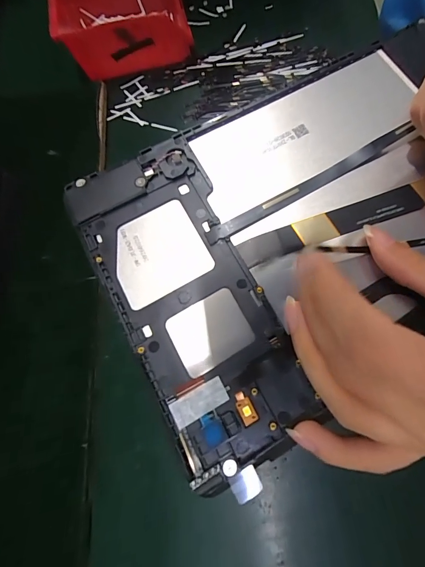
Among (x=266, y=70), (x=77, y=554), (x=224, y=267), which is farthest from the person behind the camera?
(x=266, y=70)

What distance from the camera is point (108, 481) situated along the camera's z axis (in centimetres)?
31.3

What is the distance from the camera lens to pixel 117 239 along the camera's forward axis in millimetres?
166

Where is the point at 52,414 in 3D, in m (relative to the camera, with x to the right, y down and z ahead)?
(-0.132, 0.106, 0.332)

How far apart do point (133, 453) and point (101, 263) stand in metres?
0.213

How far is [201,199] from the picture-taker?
163 millimetres

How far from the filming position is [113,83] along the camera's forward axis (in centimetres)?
39.8

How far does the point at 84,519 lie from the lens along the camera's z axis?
30.9 centimetres

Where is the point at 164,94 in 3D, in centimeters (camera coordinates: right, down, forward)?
(-5.6, -23.5, 38.6)

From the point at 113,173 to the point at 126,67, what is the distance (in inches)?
12.01

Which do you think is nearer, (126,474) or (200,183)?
(200,183)

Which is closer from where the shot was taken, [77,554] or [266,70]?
[77,554]

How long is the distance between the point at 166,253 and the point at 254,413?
7.9 cm

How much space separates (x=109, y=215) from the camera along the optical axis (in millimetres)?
168

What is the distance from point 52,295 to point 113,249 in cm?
21.5

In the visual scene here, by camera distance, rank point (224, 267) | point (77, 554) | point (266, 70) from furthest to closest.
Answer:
1. point (266, 70)
2. point (77, 554)
3. point (224, 267)

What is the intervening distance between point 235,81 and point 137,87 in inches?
4.77

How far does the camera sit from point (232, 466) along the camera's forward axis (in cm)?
13.7

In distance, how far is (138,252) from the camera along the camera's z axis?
16.4 cm

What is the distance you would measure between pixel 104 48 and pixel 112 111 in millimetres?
67

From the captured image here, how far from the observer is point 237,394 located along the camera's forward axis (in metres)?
0.143

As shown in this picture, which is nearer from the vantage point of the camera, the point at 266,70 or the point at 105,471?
the point at 105,471

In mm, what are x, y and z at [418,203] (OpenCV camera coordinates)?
(103, -41, 148)
